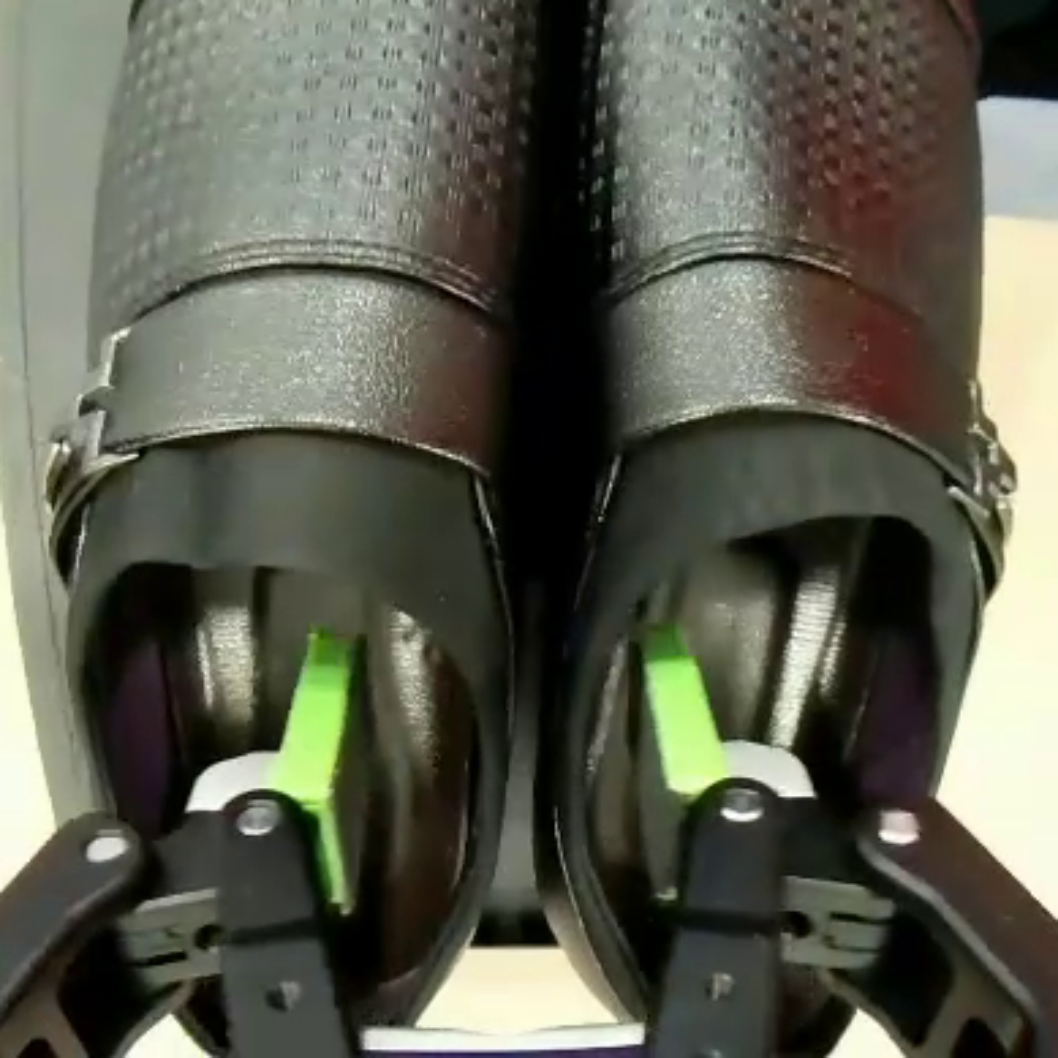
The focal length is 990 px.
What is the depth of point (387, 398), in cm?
12.2
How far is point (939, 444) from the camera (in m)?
0.12
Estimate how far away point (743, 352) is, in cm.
12.2
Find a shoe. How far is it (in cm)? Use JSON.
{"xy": [281, 447], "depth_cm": 11.2}
